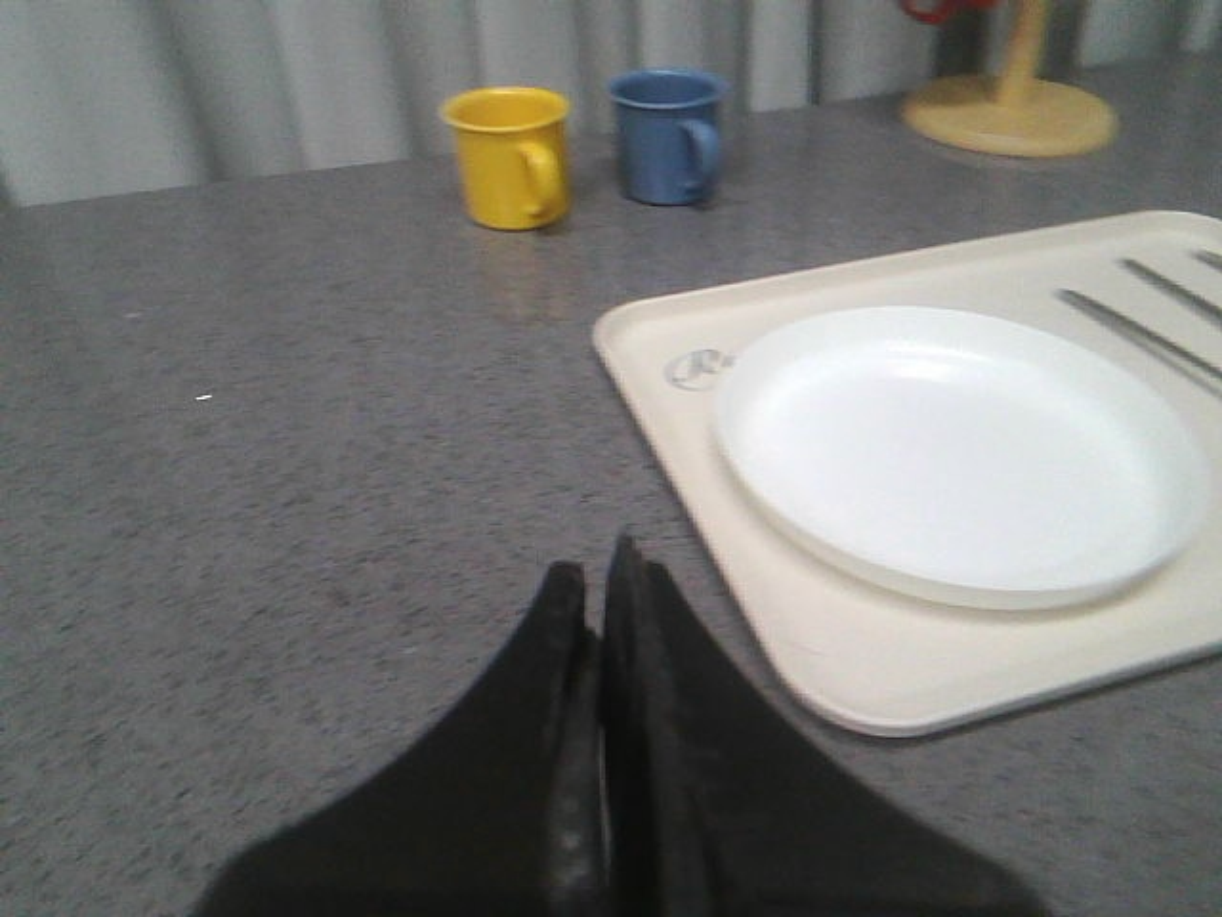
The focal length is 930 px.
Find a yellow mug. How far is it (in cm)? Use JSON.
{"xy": [493, 113], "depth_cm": 60.2}
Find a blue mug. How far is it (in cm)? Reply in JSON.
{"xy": [663, 106], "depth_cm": 56.9}
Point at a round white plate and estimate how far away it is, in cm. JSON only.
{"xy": [965, 459], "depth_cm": 38.7}
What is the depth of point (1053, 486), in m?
0.371
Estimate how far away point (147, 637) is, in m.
0.328
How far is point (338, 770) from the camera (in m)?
0.282
